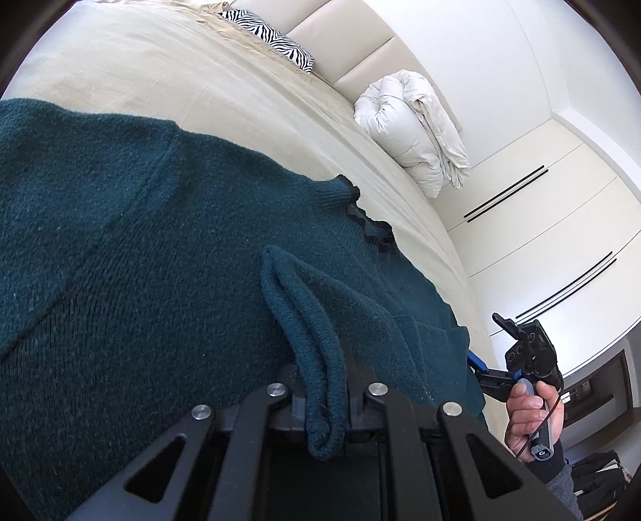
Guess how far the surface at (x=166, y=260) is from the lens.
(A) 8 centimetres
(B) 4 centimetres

(A)

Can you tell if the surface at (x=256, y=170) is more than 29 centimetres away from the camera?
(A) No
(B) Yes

(A)

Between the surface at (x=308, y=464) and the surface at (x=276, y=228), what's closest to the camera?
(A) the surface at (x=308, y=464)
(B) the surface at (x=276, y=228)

(A)

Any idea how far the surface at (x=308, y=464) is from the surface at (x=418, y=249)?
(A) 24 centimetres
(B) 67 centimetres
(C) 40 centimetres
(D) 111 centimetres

(C)

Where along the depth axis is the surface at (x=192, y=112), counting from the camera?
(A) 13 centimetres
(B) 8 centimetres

(A)

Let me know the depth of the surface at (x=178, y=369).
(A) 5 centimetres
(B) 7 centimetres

(B)

